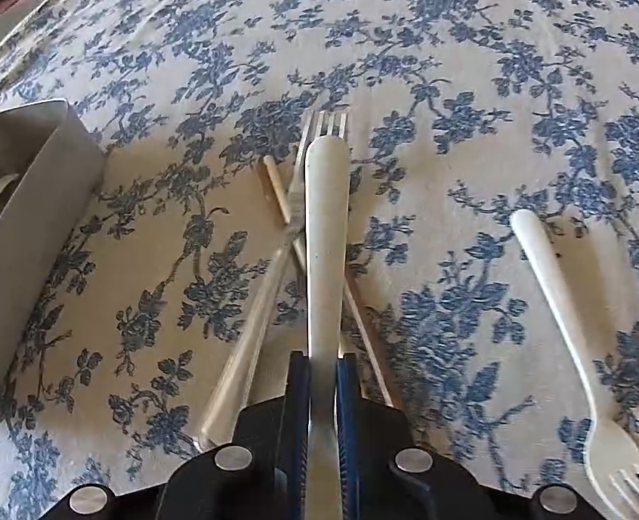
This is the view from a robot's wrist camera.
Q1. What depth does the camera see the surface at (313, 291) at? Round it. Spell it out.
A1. thirteen centimetres

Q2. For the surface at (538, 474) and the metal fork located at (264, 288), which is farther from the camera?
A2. the metal fork located at (264, 288)

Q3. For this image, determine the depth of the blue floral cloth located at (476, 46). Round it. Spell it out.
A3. twenty-nine centimetres

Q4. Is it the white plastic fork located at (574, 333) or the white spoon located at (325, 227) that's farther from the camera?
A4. the white plastic fork

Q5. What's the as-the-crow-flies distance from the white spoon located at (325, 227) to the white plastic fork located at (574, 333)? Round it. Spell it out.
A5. twelve centimetres

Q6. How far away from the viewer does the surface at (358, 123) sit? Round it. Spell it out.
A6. twenty-seven centimetres

